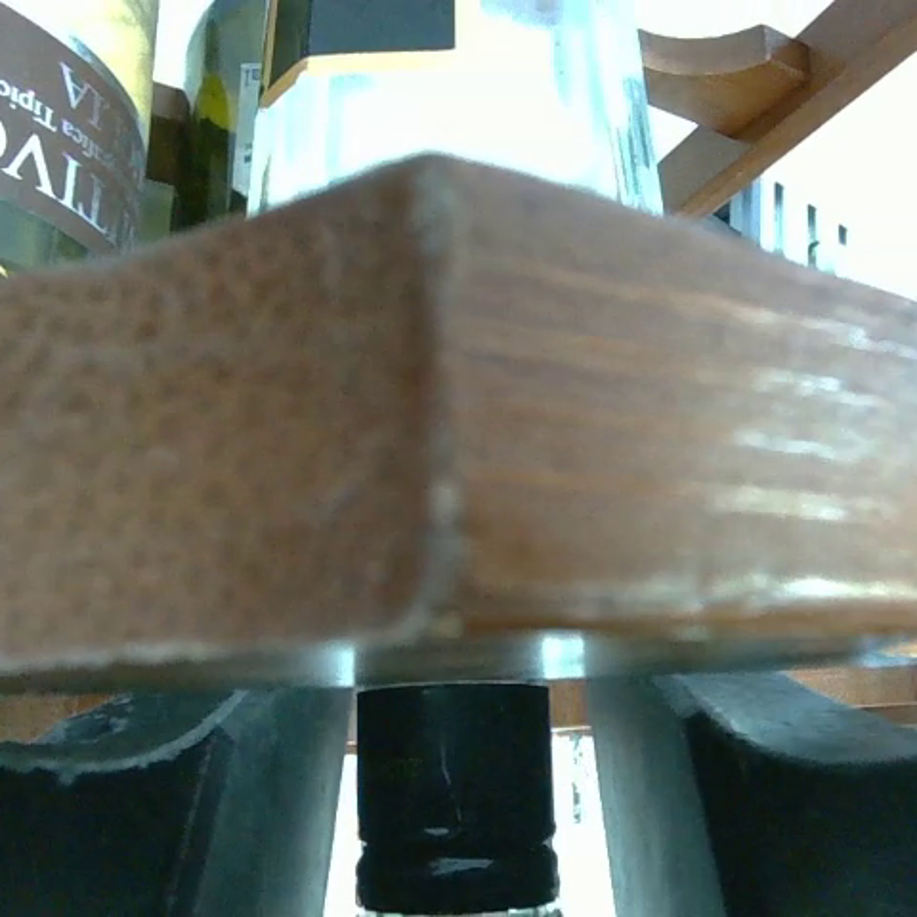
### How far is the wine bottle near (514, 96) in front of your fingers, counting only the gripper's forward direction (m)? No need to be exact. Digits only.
0.05

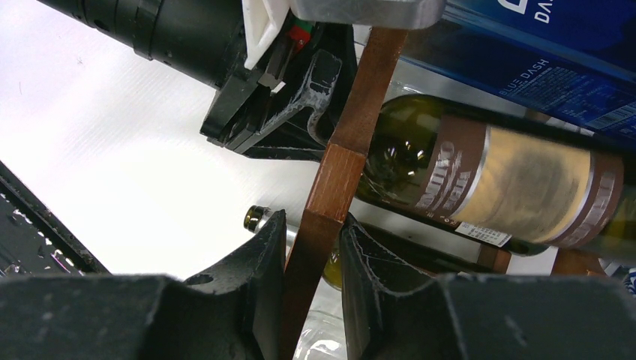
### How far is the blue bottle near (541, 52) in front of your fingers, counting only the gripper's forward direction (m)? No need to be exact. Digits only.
0.10

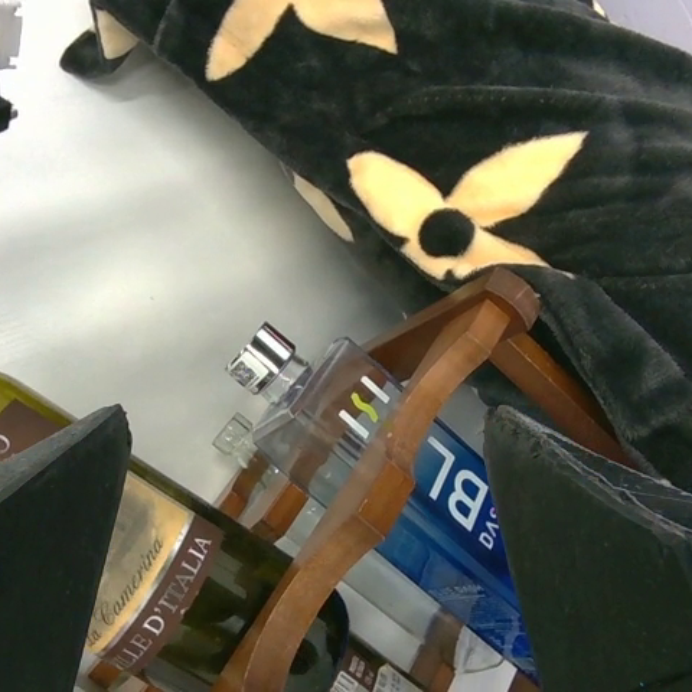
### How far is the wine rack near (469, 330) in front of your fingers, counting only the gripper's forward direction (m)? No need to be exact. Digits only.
0.10

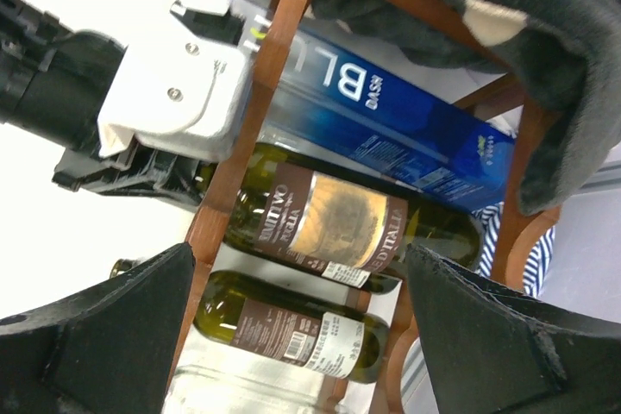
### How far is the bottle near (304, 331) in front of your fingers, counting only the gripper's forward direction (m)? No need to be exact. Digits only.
0.06

